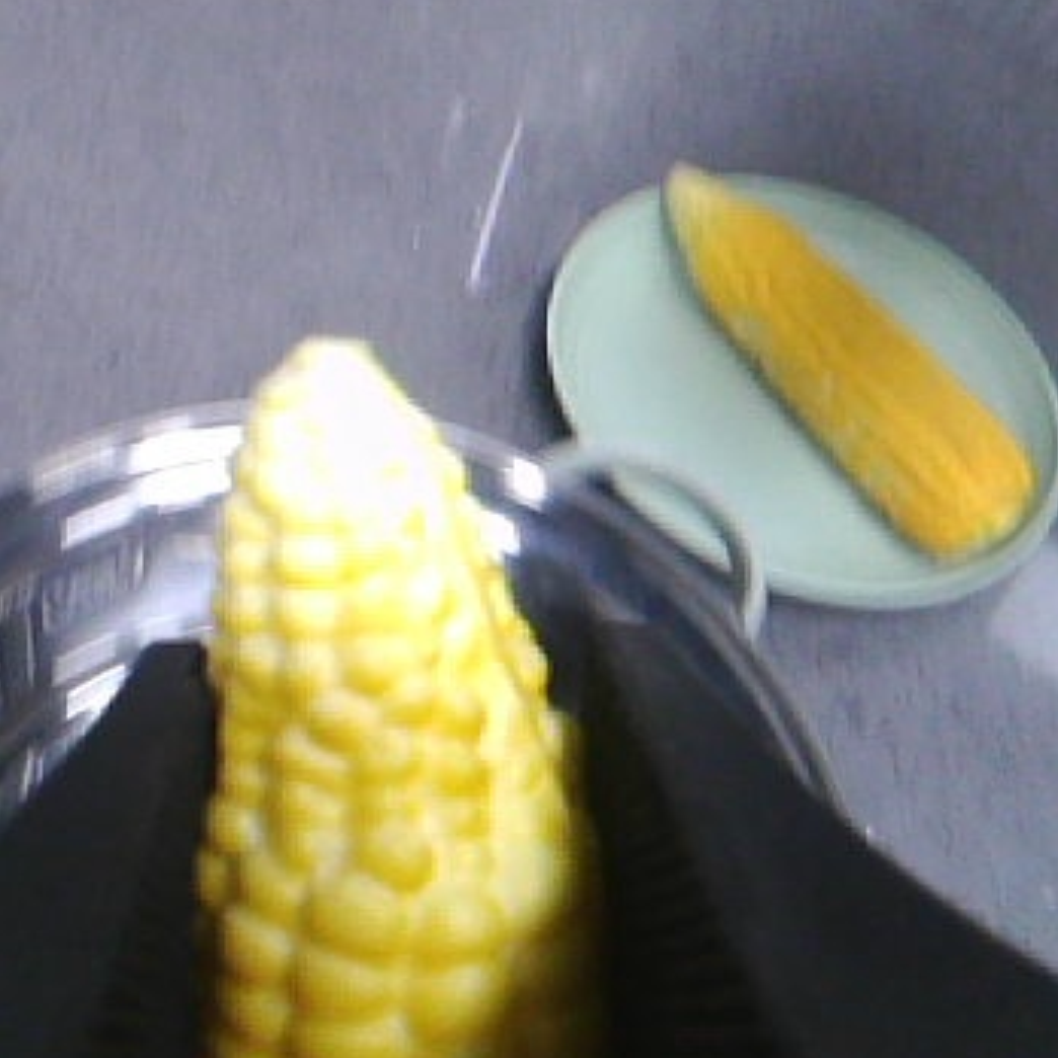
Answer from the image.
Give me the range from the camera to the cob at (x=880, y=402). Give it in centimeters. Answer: About 53.5 centimeters.
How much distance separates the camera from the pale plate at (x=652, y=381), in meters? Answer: I'd estimate 0.572 meters.
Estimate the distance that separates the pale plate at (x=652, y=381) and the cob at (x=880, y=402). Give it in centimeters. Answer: approx 8.4 centimeters
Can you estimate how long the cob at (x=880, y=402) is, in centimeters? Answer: I'd put the cob at (x=880, y=402) at 18.8 centimeters.
